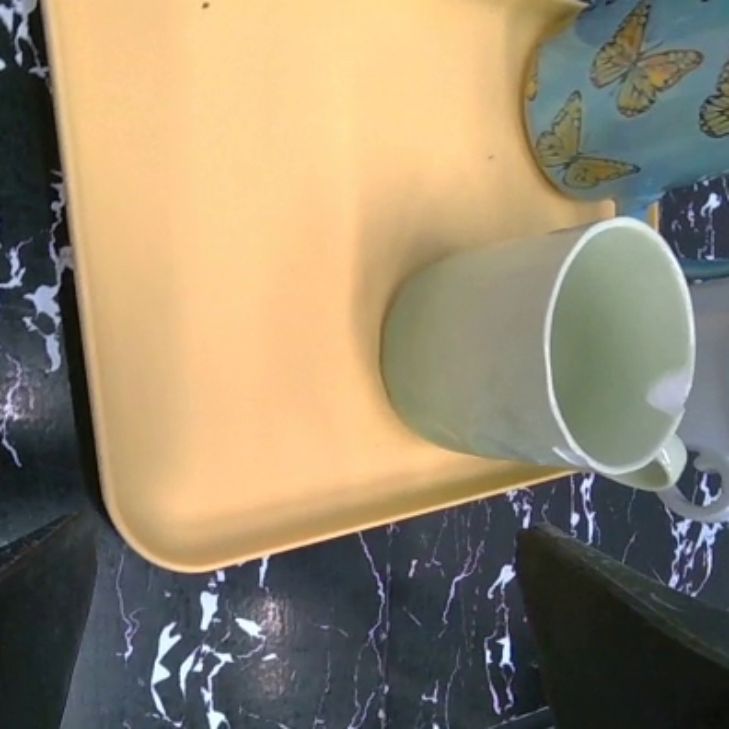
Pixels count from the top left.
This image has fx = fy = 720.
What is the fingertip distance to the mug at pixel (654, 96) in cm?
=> 24.2
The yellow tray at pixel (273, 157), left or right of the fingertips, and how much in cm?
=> left by 1.6
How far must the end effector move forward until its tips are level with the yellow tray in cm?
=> 16.9
